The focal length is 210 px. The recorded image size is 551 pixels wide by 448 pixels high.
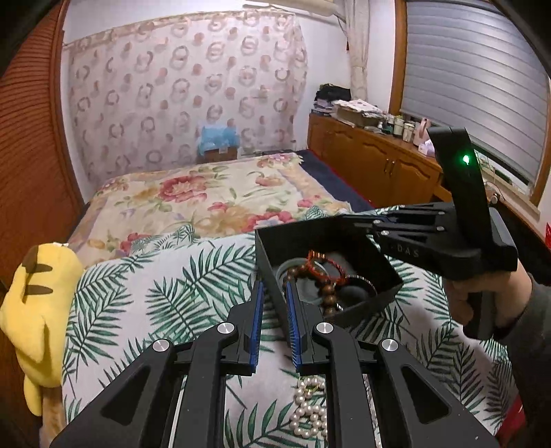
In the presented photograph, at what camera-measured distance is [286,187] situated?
1.053m

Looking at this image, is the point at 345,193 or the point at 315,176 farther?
the point at 315,176

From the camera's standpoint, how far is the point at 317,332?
76mm

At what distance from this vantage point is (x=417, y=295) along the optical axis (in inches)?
9.42

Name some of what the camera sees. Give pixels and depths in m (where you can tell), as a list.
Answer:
- yellow plush toy (38, 310)
- black open box (267, 265): 0.210 m
- brown wooden bead bracelet (328, 298)
- pearl necklace (309, 414)
- red cord bracelet (323, 265)

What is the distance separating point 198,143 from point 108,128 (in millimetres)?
932

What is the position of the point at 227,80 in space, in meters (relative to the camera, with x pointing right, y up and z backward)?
(-0.438, 1.397, -1.520)

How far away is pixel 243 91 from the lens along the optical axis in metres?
1.635

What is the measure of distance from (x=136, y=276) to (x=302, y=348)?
0.264 meters

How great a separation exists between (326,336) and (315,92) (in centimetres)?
239.9

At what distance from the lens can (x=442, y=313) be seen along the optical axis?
21.3 cm

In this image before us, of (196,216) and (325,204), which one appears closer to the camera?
(196,216)

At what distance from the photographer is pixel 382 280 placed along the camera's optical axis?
0.721 feet

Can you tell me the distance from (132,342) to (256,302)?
18.7 centimetres

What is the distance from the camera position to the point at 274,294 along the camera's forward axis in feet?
0.673

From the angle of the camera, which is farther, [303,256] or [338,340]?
[303,256]

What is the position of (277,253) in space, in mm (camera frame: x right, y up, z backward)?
(3, -24, -266)

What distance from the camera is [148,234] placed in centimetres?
71.9
